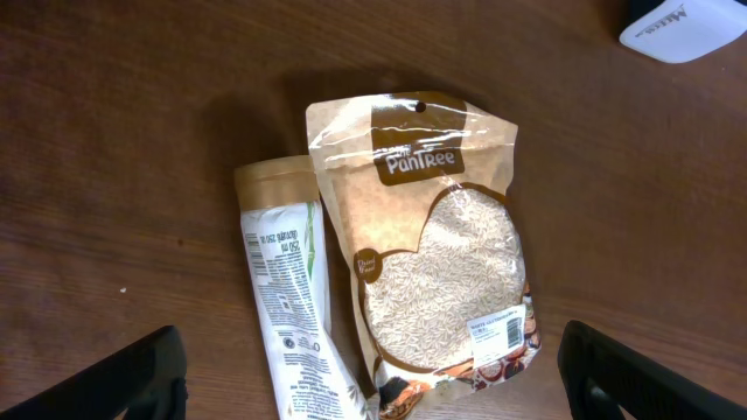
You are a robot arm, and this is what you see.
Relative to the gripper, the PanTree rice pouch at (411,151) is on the right.
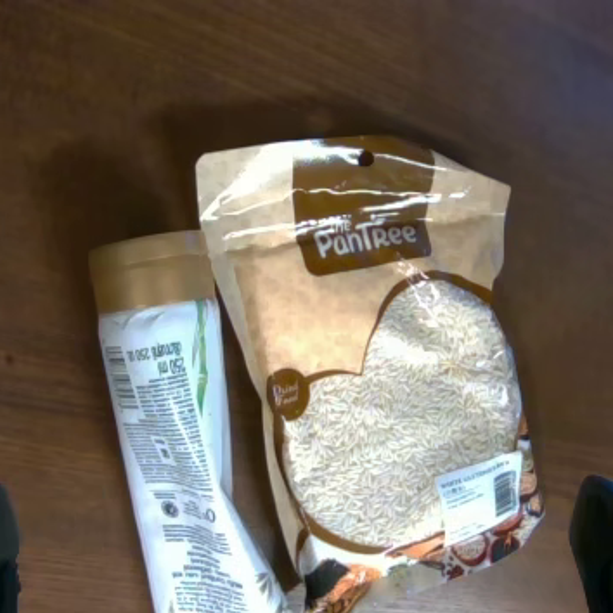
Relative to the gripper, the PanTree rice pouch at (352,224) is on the right.
